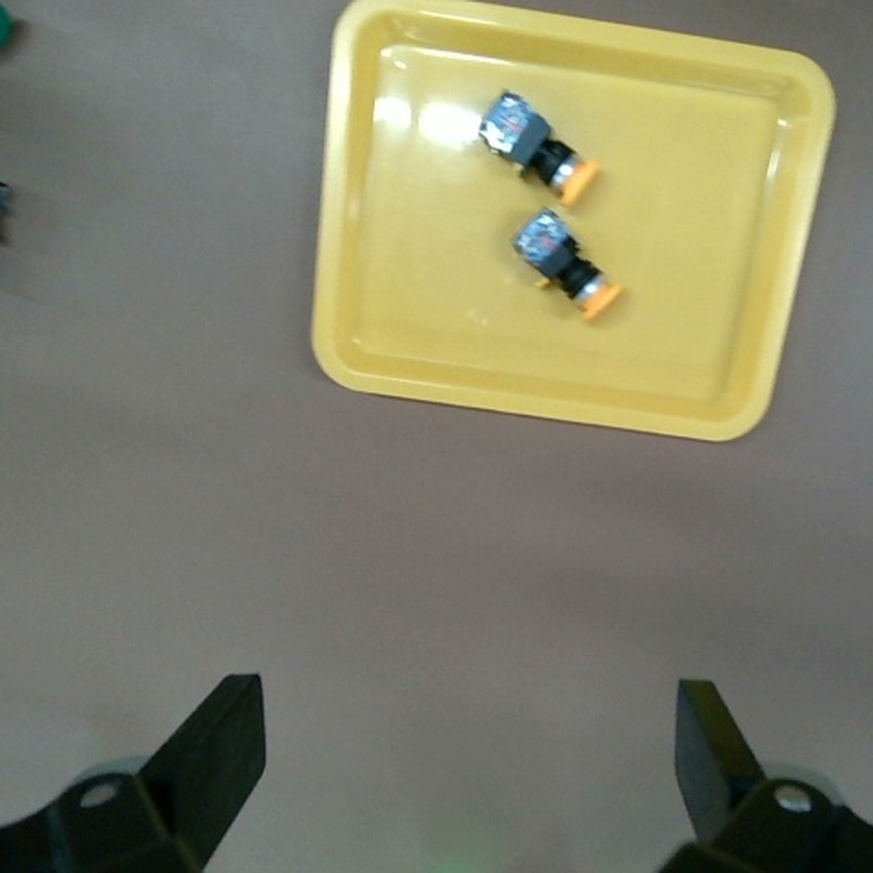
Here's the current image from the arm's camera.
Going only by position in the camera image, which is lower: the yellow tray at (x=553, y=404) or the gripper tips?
the gripper tips
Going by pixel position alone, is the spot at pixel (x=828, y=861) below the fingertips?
yes
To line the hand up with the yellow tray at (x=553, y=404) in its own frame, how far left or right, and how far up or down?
3.7 cm to the right, 4.4 cm up
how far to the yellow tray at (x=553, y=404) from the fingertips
36.4 cm
